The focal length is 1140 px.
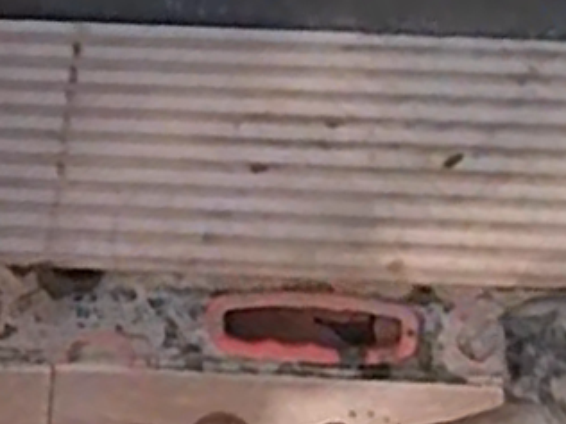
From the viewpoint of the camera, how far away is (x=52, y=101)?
46.9 cm

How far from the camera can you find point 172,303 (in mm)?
675

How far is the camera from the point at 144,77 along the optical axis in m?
0.47

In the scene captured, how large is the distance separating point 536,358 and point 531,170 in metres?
0.08

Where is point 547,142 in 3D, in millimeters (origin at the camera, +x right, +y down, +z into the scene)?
(106, -28, 455)

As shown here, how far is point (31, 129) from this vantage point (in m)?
0.47

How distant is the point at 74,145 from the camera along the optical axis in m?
0.47

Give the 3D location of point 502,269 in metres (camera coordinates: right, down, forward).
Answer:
(0.088, 0.023, 0.454)

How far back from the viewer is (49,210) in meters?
0.47

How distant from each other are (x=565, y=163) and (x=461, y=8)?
7.6 centimetres

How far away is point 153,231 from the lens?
0.47 m

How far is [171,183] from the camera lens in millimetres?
467

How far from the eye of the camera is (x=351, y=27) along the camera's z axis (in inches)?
18.26

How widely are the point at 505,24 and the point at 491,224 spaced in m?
0.08

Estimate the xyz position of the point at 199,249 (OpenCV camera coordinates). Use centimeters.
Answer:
(-3.4, 1.5, 46.4)
